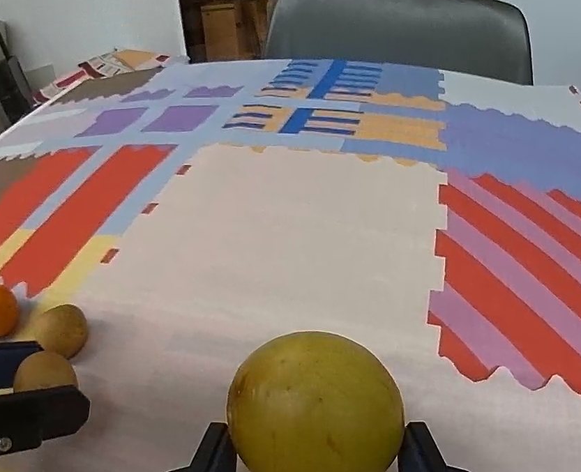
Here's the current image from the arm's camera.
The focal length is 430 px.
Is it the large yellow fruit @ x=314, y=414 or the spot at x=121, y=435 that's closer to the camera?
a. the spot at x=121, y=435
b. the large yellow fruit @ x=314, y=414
b. the large yellow fruit @ x=314, y=414
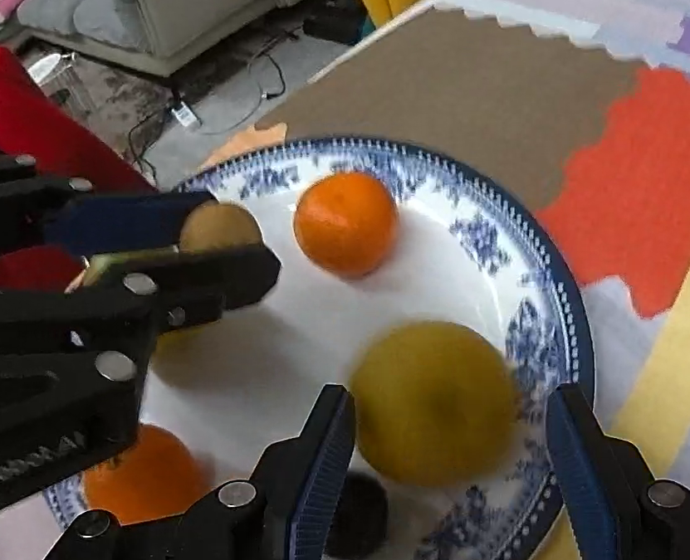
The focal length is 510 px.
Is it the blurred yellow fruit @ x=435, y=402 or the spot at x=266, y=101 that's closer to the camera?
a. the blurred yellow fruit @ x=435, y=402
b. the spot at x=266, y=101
a. the blurred yellow fruit @ x=435, y=402
